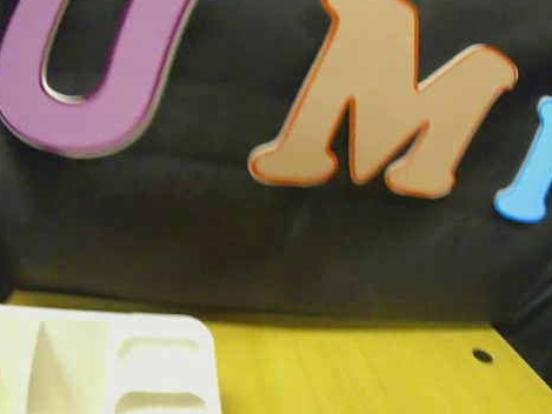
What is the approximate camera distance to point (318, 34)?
385mm

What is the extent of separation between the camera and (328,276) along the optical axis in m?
0.574

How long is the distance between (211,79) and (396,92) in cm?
21.5

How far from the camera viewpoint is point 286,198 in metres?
0.495

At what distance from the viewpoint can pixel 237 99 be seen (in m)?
0.425

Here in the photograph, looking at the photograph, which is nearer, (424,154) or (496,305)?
(424,154)

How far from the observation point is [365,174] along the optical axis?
48.6cm

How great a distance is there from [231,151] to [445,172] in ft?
0.992

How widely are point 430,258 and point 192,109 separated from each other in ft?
1.522

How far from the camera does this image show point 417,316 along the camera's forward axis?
2.205ft

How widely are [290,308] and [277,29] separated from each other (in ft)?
1.534

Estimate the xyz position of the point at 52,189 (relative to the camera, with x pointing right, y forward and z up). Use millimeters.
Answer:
(-275, 407, 43)

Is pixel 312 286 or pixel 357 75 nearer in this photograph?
pixel 357 75

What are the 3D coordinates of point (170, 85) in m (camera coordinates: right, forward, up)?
(-0.126, 0.405, 0.163)

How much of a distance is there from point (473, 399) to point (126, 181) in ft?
2.208

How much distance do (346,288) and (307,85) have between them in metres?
0.372

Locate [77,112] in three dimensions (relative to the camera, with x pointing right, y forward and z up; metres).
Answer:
(-0.233, 0.384, 0.138)

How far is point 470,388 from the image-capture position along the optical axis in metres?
0.540

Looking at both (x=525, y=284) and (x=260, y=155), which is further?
(x=525, y=284)

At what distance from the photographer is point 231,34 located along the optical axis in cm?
38.4

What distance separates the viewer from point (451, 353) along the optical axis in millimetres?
650
